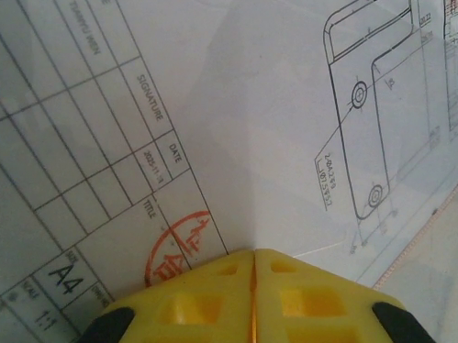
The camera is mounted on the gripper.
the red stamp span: 2 cm.
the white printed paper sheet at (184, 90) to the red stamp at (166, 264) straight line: 4 cm.
